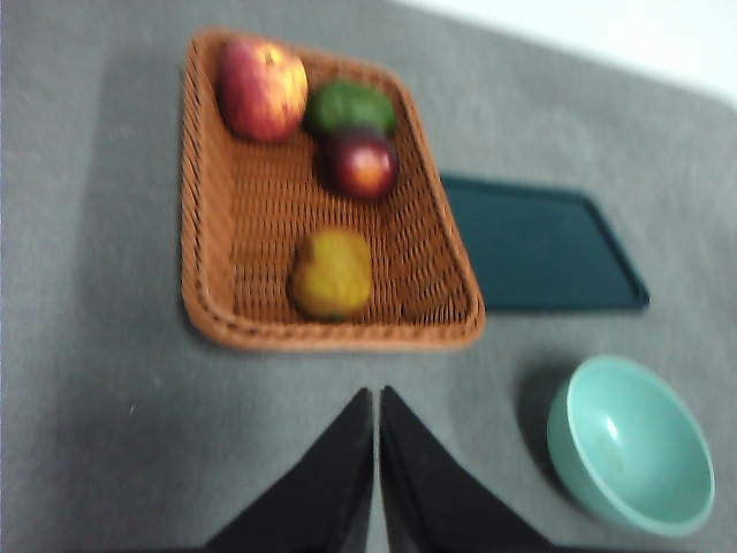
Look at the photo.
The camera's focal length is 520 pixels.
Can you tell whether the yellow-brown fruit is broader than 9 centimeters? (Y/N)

N

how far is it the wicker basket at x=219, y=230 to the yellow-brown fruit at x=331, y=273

8.2 centimeters

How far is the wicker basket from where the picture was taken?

35.0 centimeters

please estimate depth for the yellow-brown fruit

33.8 centimeters

